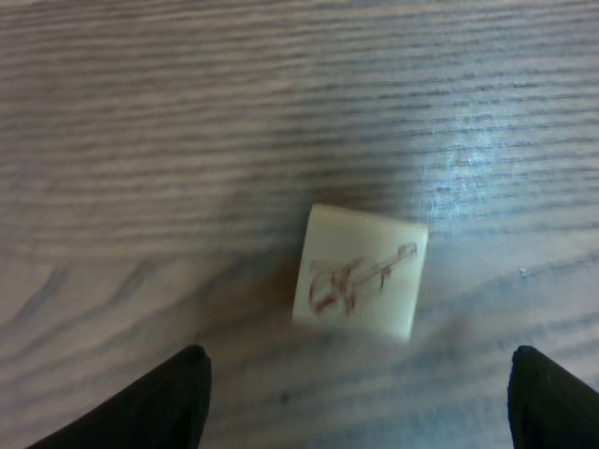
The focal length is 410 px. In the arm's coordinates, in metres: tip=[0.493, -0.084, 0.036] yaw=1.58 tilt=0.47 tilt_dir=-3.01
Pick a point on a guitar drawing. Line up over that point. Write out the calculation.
Guitar drawing: pixel (360, 289)
Spot straight below the gripper: (357, 331)
Gap right in the picture ≈ 0.001 m
Gap up in the picture ≈ 0.017 m
Picture right, in the arm's axes = (cos(yaw), sin(yaw)) = (cos(1.58), sin(1.58)) = (-0.009, 1.000)
Picture up, in the arm's axes = (-sin(yaw), cos(yaw)) = (-1.000, -0.009)
Move = gap right × picture right + gap up × picture up = 0.001 × (-0.009, 1.000) + 0.017 × (-1.000, -0.009) = (-0.017, 0.001) m
New position = tip + move = (0.493, -0.084) + (-0.017, 0.001) = (0.476, -0.083) m
Length of the move = √((-0.017)² + 0.001²) = 0.017 m
Lined up already (within 0.02 m)? 0.017 < 0.02, so yes
